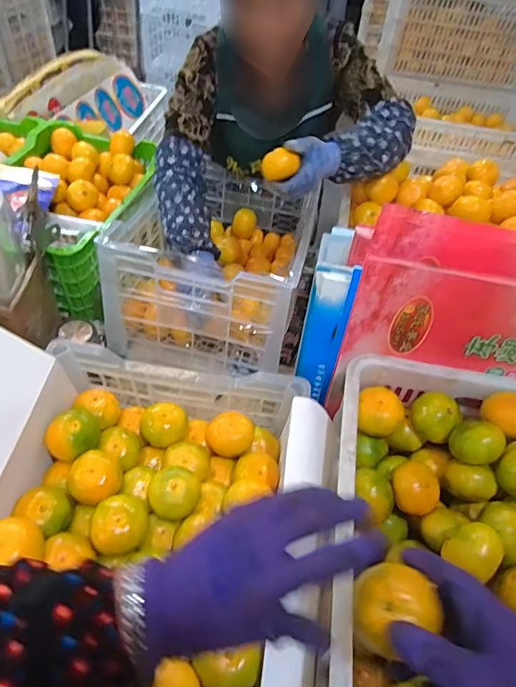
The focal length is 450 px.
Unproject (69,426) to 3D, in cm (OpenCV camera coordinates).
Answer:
(-24.0, 10.6, 57.3)

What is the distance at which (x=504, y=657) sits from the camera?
0.282m

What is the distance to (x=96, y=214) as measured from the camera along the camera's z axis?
38.68 inches

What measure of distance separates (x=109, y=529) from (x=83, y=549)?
39mm

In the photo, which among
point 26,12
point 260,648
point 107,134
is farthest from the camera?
point 26,12

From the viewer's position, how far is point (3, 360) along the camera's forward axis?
1.752ft

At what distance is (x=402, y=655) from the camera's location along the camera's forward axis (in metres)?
0.304

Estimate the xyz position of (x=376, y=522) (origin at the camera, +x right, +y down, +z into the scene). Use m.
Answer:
(0.138, 0.208, 0.522)

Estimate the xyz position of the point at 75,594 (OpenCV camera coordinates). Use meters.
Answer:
(-0.118, 0.162, 0.289)

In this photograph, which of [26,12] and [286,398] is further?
[26,12]

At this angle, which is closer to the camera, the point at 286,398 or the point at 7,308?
the point at 286,398

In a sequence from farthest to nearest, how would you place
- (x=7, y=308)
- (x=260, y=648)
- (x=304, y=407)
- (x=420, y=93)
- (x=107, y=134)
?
(x=420, y=93), (x=107, y=134), (x=7, y=308), (x=304, y=407), (x=260, y=648)

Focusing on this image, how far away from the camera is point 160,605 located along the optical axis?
290mm

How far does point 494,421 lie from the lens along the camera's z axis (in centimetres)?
57.7

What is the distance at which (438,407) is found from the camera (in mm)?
600

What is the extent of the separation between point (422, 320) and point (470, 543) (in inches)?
10.21

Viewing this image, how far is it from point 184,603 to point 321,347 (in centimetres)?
42.2

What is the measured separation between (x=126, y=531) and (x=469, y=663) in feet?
1.206

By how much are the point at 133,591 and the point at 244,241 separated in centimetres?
91.7

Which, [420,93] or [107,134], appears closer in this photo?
[107,134]

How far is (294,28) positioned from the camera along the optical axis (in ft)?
2.617

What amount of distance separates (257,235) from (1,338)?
0.728 m

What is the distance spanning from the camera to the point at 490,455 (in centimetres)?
54.9
